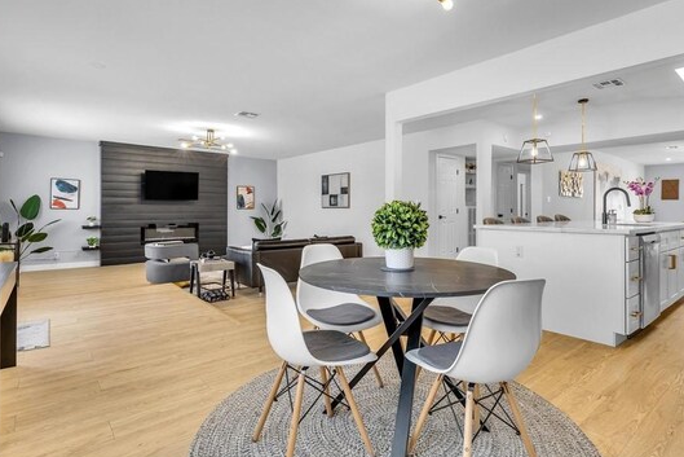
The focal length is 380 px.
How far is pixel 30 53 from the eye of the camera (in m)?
3.24

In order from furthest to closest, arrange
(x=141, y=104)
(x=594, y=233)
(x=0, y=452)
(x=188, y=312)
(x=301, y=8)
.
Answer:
(x=141, y=104) → (x=188, y=312) → (x=594, y=233) → (x=301, y=8) → (x=0, y=452)

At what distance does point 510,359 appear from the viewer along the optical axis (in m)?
1.39

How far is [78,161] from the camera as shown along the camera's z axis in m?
7.28

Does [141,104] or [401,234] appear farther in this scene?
[141,104]

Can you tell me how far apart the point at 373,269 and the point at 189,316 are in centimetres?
258

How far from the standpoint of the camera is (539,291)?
4.64 feet

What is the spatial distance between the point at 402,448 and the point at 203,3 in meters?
2.70

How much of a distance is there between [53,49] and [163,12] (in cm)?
133

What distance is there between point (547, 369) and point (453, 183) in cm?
445

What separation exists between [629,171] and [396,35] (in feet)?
33.2

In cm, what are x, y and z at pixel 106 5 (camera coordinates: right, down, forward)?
(-151, -143, 245)

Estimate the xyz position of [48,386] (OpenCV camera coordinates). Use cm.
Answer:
(-176, 94, 241)

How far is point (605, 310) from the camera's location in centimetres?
297

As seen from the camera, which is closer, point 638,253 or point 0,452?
point 0,452

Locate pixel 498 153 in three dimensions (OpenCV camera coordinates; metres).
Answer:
(2.62, -1.26, 6.27)

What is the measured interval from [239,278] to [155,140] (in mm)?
3665

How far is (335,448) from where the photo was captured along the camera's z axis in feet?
5.77

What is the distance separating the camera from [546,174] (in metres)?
7.09

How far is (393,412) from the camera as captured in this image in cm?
206

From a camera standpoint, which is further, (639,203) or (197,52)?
(639,203)

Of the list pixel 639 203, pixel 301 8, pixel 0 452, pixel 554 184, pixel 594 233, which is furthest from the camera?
pixel 639 203

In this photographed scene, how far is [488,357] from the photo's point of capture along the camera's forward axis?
136 centimetres
